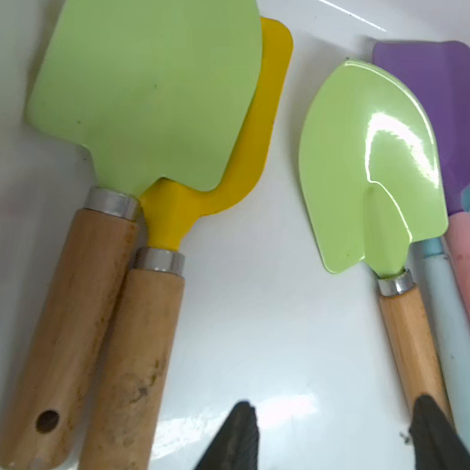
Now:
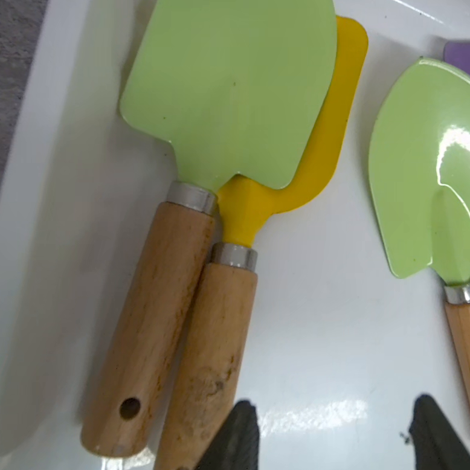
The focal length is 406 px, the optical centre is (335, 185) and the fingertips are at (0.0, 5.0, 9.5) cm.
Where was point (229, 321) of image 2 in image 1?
[153, 326]
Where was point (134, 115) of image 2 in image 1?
[44, 119]
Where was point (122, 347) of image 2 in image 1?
[38, 359]
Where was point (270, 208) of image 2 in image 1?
[198, 211]
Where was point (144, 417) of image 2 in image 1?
[64, 429]
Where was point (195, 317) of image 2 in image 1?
[117, 324]
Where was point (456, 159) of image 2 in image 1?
[385, 157]
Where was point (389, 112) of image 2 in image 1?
[317, 112]
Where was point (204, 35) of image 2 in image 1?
[118, 36]
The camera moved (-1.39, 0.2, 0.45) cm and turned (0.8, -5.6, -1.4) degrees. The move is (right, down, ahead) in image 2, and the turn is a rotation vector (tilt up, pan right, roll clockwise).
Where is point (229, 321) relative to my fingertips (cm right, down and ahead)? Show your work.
Match in image 1: (153, 326)
Lens distortion: small
With the camera's turn undone = (153, 326) rotated by (-0.8, 5.6, 1.4) degrees = (195, 323)
Shift in x = 195 - 229 = -34 px
Pixels from centre = 195 - 335 = -140 px
Depth = (focal length · move right - pixels from centre · move ahead) / shift = (406 · (-1.39) - (-140) · 0.45) / (-34) = (-564.34 - (-63)) / (-34) = -501.34 / (-34) = 14.7 cm
Right of the camera ≈ -3.8 cm
Down from the camera ≈ 4.6 cm
From the fingertips = (right, down, depth) - fingertips = (-3.8, 4.6, 14.7) - (0.0, 5.0, 9.5) = (-3.8, -0.4, 5.2) cm
Would closing now pinch that exact spot? no
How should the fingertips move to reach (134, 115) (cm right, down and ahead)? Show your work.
Match in image 1: (44, 119)
Lens distortion: small
With the camera's turn undone = (44, 119) rotated by (-0.8, 5.6, 1.4) degrees = (102, 122)
Shift in x = 102 - 134 = -32 px
Pixels from centre = 102 - 335 = -233 px
Depth = (focal length · move right - pixels from centre · move ahead) / shift = (406 · (-1.39) - (-233) · 0.45) / (-32) = (-564.34 - (-104.85)) / (-32) = -459.49 / (-32) = 14.4 cm
Right of the camera ≈ -7.1 cm
Down from the camera ≈ -2.3 cm
From the fingertips = (right, down, depth) - fingertips = (-7.1, -2.3, 14.4) - (0.0, 5.0, 9.5) = (-7.1, -7.3, 4.9) cm
Would closing now pinch that exact spot? no
